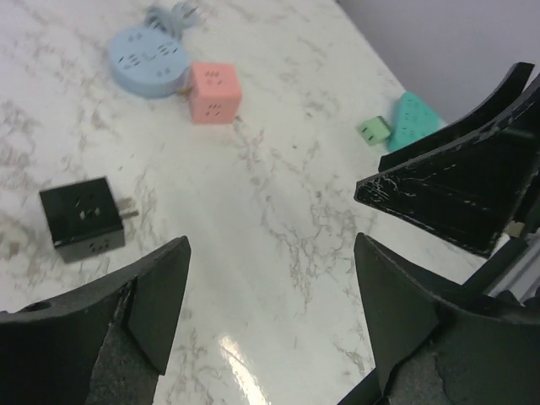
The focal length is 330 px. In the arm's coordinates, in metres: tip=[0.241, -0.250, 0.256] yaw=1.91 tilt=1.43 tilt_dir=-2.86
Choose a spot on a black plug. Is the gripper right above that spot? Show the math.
Black plug: pixel (81, 211)
Going straight down, the gripper lands at: (192, 333)
Error right in the image: about -0.121 m
Error up in the image: about 0.088 m
Image right, in the arm's axes = (cos(yaw), sin(yaw)) = (cos(1.91), sin(1.91)) = (-0.333, 0.943)
Image up, in the arm's axes = (-sin(yaw), cos(yaw)) = (-0.943, -0.333)
Move = error right * image right + error up * image up = -0.121 * (-0.333, 0.943) + 0.088 * (-0.943, -0.333) = (-0.043, -0.143) m
New position = tip + move = (0.241, -0.250) + (-0.043, -0.143) = (0.198, -0.393) m
Distance to move = sqrt((-0.043)^2 + (-0.143)^2) = 0.149 m
Lined up (within 0.02 m)? 0.149 >= 0.02, so no
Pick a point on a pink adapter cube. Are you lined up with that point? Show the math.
Pink adapter cube: pixel (216, 90)
Going straight down, the gripper lands at: (192, 333)
Error right in the image: about -0.015 m (measured parallel to the ground, though from here the point appears right of the landing spot)
Error up in the image: about 0.282 m
Image right, in the arm's axes = (cos(yaw), sin(yaw)) = (cos(1.91), sin(1.91)) = (-0.333, 0.943)
Image up, in the arm's axes = (-sin(yaw), cos(yaw)) = (-0.943, -0.333)
Move = error right * image right + error up * image up = -0.015 * (-0.333, 0.943) + 0.282 * (-0.943, -0.333) = (-0.261, -0.108) m
New position = tip + move = (0.241, -0.250) + (-0.261, -0.108) = (-0.020, -0.358) m
Distance to move = sqrt((-0.261)^2 + (-0.108)^2) = 0.282 m
Lined up (within 0.02 m)? 0.282 >= 0.02, so no
